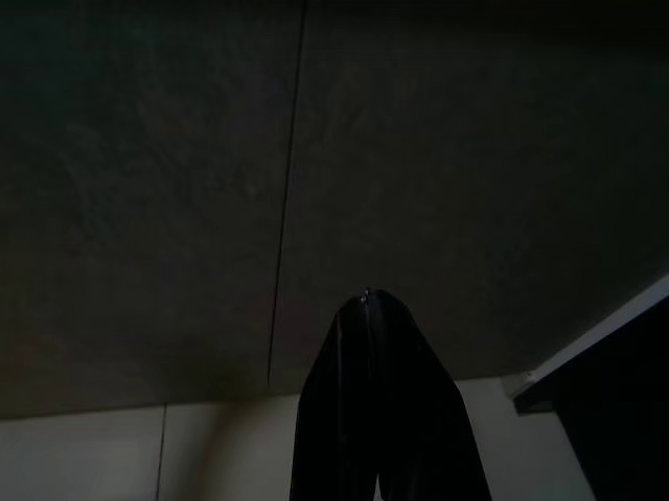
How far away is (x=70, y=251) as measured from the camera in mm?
378

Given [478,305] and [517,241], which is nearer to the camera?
[517,241]

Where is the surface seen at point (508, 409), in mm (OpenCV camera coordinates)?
(373, 369, 909)

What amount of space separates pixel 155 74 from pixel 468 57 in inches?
8.06

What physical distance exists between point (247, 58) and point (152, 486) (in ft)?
2.504

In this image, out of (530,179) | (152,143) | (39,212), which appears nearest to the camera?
(152,143)

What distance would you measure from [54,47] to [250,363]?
506mm

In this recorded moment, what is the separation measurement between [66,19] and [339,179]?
0.208m

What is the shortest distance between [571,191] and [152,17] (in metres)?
0.387

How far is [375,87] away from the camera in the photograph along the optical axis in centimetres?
29.2

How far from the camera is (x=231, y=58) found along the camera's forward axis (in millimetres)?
261

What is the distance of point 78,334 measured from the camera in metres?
0.497

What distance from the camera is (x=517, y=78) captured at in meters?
0.304

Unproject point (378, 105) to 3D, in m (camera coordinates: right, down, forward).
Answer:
(0.030, -0.097, 0.305)

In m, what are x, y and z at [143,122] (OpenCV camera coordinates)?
(-0.132, -0.081, 0.287)

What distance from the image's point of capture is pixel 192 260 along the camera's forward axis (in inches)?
16.27

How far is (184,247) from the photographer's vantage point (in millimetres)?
397

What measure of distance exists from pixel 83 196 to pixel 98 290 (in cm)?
14.0

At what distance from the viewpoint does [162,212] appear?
35.6 centimetres

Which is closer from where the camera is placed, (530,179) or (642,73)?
(642,73)

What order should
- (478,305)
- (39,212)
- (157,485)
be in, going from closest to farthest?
(39,212) < (478,305) < (157,485)

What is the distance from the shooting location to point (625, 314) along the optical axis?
2.173ft

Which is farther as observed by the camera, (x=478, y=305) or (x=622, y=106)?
(x=478, y=305)
